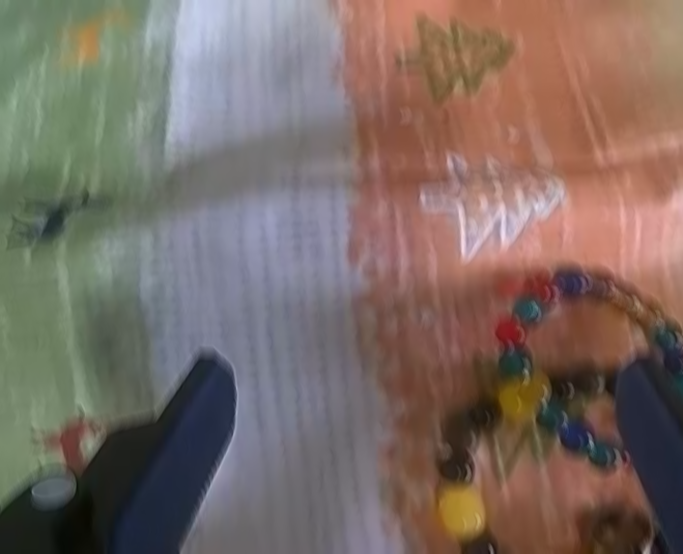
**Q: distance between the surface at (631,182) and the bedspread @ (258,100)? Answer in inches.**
5.1

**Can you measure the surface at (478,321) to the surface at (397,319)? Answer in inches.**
0.9

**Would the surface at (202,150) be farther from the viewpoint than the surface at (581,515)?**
Yes

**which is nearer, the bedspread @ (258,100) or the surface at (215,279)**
surface at (215,279)

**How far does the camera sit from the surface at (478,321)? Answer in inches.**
7.3

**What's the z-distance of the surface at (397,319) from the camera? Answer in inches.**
7.3

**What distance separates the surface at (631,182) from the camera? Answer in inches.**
7.3

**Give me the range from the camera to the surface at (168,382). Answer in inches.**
7.2

